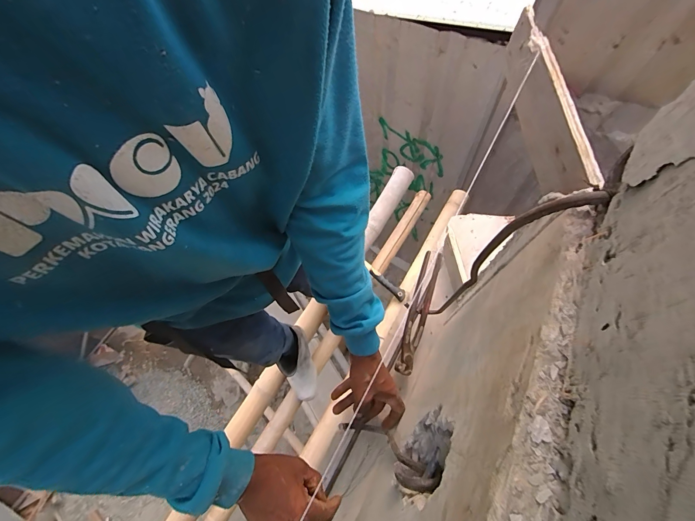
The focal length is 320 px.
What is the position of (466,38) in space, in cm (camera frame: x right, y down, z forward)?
(42.8, -79.8, 115.4)

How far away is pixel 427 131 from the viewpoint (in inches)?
61.65

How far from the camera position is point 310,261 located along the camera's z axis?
38.7cm

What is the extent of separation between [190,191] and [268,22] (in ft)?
0.418

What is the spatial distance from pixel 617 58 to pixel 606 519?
1373 mm

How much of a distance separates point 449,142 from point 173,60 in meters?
1.561

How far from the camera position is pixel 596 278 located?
0.560ft

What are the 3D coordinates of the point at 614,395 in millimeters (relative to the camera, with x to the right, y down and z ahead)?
(105, 53, 127)

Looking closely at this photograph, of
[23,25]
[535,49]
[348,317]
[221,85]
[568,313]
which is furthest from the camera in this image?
[348,317]

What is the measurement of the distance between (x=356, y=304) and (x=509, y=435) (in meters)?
0.257

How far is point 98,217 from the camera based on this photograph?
0.193m

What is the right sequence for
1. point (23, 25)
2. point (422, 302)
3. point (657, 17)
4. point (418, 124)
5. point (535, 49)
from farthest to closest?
1. point (418, 124)
2. point (657, 17)
3. point (422, 302)
4. point (535, 49)
5. point (23, 25)

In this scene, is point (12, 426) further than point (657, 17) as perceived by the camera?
No

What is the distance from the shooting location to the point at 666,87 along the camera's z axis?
95.7 centimetres

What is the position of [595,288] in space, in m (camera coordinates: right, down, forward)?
(0.130, 0.015, 0.169)

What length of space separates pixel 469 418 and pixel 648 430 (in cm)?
13.1

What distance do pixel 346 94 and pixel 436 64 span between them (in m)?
1.265

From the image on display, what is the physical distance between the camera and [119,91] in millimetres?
162

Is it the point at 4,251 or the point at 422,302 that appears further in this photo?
the point at 422,302

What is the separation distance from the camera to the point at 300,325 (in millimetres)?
1200

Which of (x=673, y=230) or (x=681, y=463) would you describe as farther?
(x=673, y=230)

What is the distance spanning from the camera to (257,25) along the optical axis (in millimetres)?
189

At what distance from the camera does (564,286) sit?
0.187 meters
